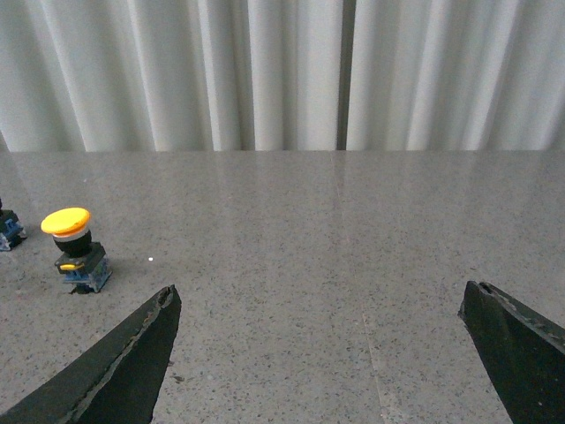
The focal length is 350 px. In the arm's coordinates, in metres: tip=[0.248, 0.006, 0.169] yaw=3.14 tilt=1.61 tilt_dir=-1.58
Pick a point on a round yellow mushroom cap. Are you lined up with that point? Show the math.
Round yellow mushroom cap: pixel (75, 252)
Going straight down, the gripper lands: below the image
Offset right in the image ≈ -0.203 m
Offset up in the image ≈ 0.192 m
Image right, in the arm's axes = (cos(yaw), sin(yaw)) = (cos(3.14), sin(3.14)) = (-1.000, 0.002)
Image up, in the arm's axes = (-sin(yaw), cos(yaw)) = (-0.002, -1.000)
Move = offset right · image right + offset up · image up = -0.203 · (-1.000, 0.002) + 0.192 · (-0.002, -1.000) = (0.203, -0.192) m
Goal = tip + move = (0.248, 0.006) + (0.203, -0.192) = (0.451, -0.186) m
Length of the move = √(0.203² + (-0.192)²) = 0.279 m
Lined up (within 0.02 m)? 0.279 ≥ 0.02, so no
